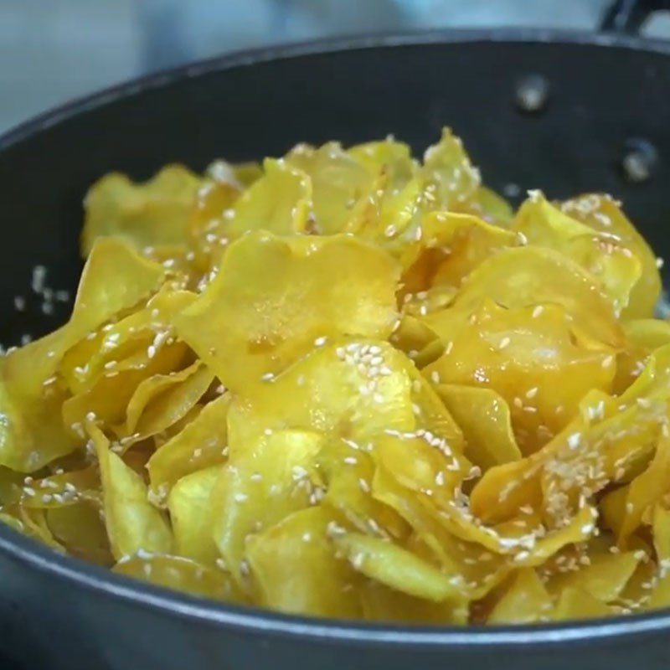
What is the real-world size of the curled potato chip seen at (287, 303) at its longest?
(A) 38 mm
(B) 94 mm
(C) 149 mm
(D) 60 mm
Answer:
(D)
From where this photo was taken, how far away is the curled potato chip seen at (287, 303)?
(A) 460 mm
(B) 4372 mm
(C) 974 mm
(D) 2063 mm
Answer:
(A)
